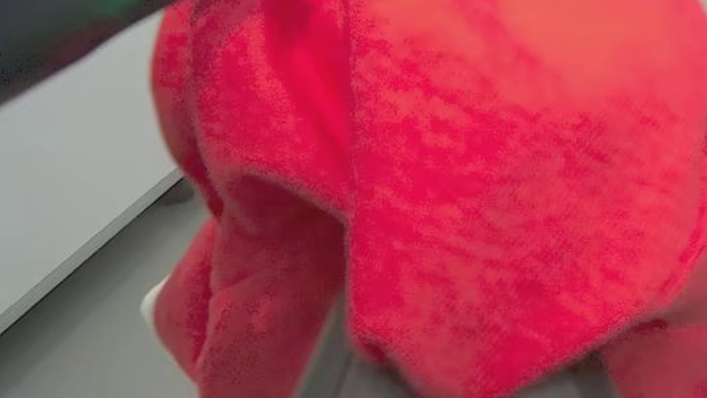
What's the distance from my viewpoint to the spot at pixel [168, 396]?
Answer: 77.1 cm
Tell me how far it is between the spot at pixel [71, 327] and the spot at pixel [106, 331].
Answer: 4.9 cm
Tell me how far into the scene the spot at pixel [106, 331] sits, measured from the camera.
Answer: 87.7 cm
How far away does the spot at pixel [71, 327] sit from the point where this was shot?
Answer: 89.0 cm
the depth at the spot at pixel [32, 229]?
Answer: 72.4 cm
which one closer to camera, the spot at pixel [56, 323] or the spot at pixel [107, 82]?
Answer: the spot at pixel [107, 82]
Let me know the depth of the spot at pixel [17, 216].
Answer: 70.6 cm
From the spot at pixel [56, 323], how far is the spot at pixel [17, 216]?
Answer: 23.8 cm
